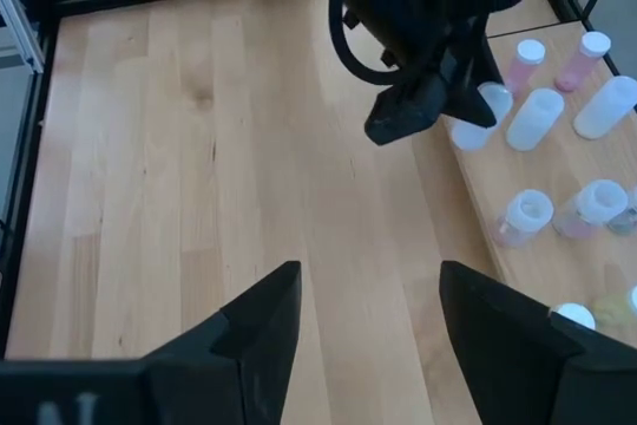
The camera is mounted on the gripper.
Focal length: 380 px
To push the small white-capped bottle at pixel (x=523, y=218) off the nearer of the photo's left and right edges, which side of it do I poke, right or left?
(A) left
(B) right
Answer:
(A)
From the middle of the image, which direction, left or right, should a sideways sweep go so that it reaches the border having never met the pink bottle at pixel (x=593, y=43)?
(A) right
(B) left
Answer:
(B)
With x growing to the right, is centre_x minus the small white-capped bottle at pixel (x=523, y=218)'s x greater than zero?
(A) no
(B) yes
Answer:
(A)
